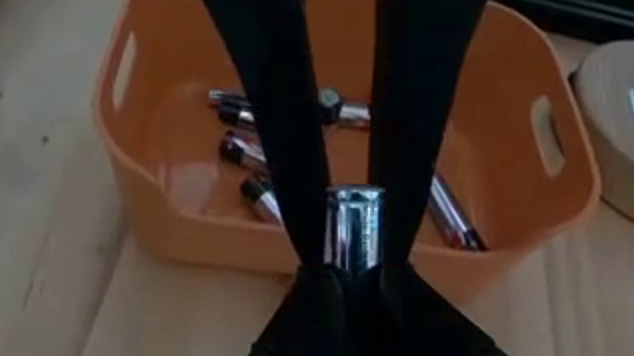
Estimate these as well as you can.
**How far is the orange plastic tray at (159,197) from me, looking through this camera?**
241 mm

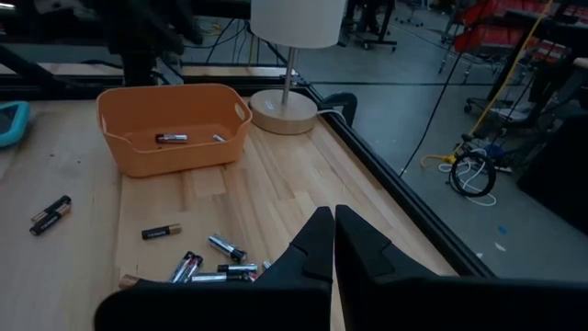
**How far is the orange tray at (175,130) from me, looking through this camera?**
522 mm

